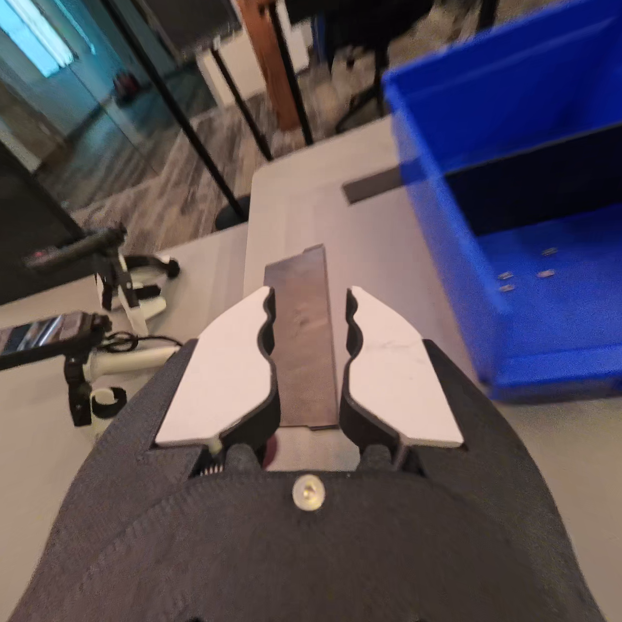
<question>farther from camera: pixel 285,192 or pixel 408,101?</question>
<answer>pixel 285,192</answer>
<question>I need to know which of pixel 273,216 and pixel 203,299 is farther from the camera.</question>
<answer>pixel 203,299</answer>
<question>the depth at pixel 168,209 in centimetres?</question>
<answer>223.0</answer>
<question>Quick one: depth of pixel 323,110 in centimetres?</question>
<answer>232.6</answer>
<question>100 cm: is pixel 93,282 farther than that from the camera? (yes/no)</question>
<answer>no</answer>
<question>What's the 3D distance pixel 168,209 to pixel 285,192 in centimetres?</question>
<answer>229.0</answer>
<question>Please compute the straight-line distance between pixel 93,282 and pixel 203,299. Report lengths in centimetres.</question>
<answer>34.7</answer>
